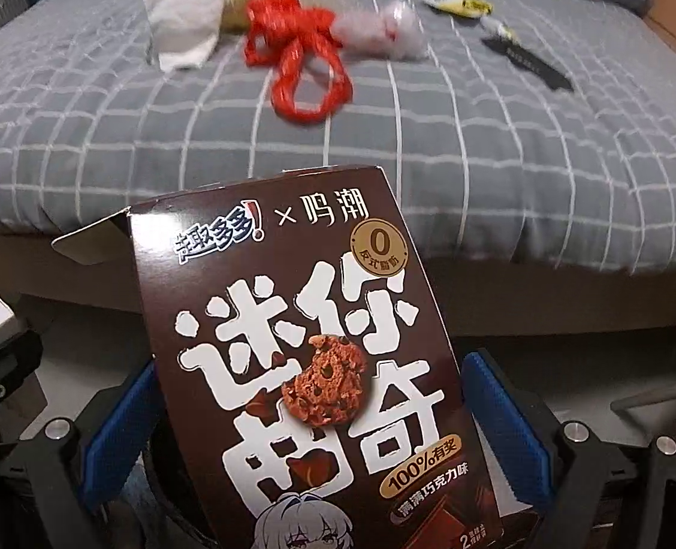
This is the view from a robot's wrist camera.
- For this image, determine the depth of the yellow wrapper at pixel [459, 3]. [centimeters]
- The depth is 39.9 cm.
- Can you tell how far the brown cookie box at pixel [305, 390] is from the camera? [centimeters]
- It's roughly 9.9 cm from the lens.
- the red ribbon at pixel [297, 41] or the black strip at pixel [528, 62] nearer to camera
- The red ribbon, it seems.
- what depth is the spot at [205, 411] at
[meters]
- I'd estimate 0.090 m.
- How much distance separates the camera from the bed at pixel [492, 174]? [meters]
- Roughly 0.238 m.
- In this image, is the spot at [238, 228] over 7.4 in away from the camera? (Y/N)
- N.
